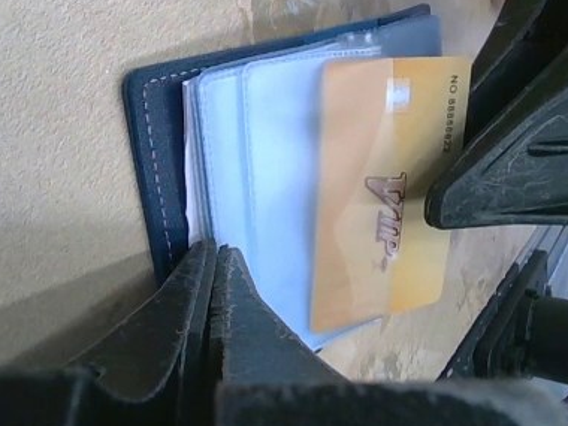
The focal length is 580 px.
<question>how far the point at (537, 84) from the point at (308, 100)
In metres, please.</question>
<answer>0.070 meters.</answer>
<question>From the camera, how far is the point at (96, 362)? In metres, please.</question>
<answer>0.078 meters.</answer>
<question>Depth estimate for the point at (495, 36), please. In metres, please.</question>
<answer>0.197 meters.</answer>
